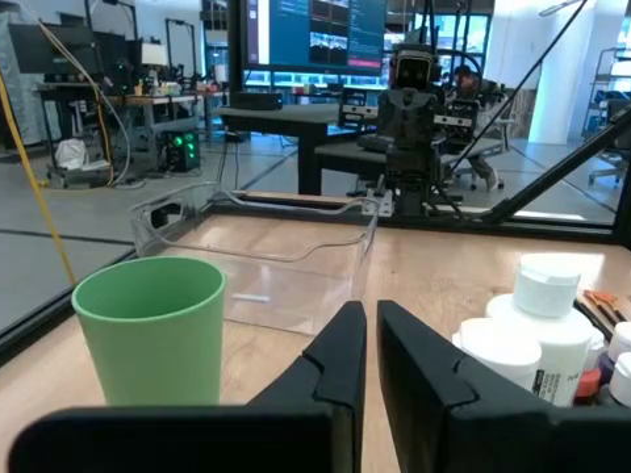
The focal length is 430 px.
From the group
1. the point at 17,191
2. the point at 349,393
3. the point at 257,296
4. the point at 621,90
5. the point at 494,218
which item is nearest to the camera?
the point at 349,393

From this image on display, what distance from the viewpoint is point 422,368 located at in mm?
69

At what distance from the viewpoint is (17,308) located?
6.827ft

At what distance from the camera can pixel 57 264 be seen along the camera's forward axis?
2.555m

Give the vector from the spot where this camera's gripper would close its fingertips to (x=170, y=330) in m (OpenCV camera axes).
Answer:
(-0.096, 0.033, 0.134)

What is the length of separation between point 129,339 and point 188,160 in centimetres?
468.1

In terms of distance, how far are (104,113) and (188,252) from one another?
4.299 m

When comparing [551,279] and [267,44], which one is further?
[267,44]

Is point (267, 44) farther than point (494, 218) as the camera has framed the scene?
Yes

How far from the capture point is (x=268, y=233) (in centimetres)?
70.1

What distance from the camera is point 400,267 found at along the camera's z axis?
0.589 m

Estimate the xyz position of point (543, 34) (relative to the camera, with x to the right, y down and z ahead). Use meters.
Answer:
(2.582, -2.283, 4.722)

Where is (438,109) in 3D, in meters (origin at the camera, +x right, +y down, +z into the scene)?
(0.164, -0.169, 0.564)

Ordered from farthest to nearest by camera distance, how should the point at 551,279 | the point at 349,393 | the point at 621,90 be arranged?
1. the point at 621,90
2. the point at 551,279
3. the point at 349,393

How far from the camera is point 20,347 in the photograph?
392 millimetres

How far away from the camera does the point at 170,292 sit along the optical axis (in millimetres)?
303

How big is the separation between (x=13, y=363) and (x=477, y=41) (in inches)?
215.08

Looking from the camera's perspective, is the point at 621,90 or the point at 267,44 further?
the point at 621,90

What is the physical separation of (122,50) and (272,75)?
3783 mm

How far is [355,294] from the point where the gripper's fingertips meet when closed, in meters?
0.378

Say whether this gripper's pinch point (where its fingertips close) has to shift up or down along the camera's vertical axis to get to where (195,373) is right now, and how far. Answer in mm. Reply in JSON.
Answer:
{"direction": "down", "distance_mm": 66}

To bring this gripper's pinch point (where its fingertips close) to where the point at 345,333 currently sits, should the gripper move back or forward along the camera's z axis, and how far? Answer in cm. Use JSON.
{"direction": "back", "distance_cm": 2.5}

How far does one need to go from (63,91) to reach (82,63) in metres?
0.309

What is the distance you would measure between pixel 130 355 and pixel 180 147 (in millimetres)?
4692

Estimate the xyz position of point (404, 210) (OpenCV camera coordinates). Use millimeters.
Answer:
(158, -45, 752)

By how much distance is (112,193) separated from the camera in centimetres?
395.6

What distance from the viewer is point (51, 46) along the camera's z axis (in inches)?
151.22
